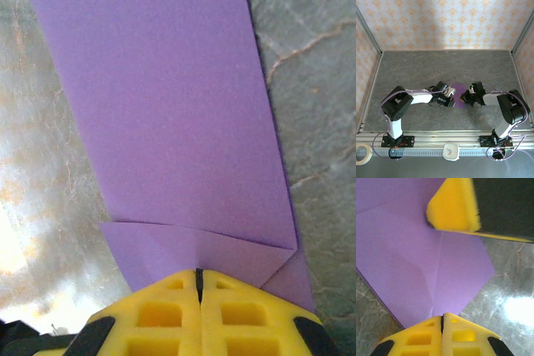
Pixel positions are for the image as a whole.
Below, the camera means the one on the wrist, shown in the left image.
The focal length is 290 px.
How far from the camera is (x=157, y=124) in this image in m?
0.085

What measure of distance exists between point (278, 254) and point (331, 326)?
0.73 inches

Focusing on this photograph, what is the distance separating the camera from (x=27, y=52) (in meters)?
0.160

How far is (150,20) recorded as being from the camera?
0.239 ft

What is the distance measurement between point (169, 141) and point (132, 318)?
4.6 cm

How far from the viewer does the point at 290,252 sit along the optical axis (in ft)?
0.204

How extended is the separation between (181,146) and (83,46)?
0.189ft

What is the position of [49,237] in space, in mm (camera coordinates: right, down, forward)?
(-129, 60, 303)

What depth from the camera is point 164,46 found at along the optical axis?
0.072 metres

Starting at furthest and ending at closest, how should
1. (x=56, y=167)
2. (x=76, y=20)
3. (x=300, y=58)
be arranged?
(x=56, y=167) > (x=76, y=20) > (x=300, y=58)

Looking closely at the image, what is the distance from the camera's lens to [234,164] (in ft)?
0.218

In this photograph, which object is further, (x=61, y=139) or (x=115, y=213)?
(x=61, y=139)

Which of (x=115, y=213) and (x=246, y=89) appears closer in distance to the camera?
(x=246, y=89)

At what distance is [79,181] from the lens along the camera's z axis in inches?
6.46

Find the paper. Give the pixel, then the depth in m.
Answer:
(179, 133), 0.078 m

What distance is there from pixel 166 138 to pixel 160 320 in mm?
49

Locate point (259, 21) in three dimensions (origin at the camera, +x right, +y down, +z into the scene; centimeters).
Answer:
(1.5, -2.8, 5.1)

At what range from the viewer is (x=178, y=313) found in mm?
72
